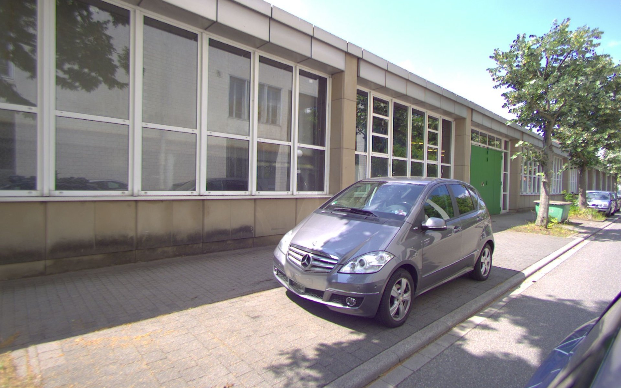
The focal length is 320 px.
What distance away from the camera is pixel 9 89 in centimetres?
467

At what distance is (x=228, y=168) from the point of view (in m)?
8.56

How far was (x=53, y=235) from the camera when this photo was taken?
4.66m

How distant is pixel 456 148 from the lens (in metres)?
13.7

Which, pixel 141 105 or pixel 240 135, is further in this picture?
pixel 240 135

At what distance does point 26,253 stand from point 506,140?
71.6 ft

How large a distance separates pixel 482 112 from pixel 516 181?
6934 mm

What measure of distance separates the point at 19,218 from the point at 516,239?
1094 centimetres

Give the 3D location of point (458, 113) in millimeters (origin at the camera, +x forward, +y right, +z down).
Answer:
(12854, 6072, -2972)

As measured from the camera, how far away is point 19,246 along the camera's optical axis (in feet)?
14.5

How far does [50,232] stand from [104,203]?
0.78 meters

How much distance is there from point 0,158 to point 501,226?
14.6 meters

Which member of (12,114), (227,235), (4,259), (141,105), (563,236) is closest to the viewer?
(4,259)

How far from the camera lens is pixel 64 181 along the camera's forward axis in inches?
191

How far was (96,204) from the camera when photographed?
4.99 metres

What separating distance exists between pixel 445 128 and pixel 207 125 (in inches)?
454

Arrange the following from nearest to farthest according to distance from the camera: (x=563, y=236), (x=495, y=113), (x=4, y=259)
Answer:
(x=4, y=259) < (x=563, y=236) < (x=495, y=113)

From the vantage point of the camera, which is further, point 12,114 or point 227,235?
point 227,235

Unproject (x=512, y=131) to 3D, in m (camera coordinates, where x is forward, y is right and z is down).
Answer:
(17.21, 11.04, -3.02)

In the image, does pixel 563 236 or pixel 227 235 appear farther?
pixel 563 236

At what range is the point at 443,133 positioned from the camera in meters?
14.3

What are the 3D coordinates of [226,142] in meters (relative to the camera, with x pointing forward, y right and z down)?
(7.12, -1.77, -1.02)

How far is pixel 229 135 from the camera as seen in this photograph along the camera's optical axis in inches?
263
